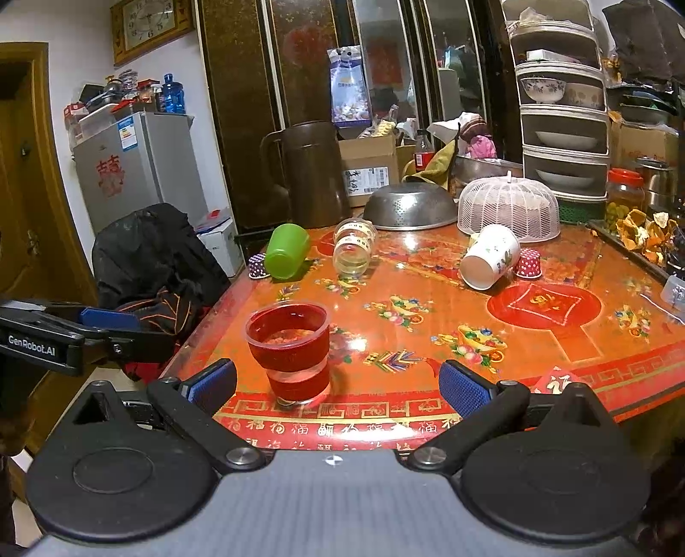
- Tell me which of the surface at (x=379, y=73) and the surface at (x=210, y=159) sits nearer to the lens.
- The closer one is the surface at (x=379, y=73).
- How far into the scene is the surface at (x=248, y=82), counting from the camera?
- Close to 112.3 centimeters.
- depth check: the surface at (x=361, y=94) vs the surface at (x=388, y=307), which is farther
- That's the surface at (x=361, y=94).
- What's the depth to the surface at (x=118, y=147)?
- It's about 115.3 centimeters away.
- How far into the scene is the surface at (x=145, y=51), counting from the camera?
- About 139.6 centimeters from the camera.
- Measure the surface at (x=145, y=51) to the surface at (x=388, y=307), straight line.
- Straight line: 229.7 centimeters.
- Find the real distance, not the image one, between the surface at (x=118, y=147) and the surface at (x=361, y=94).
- Approximately 114.5 centimeters.
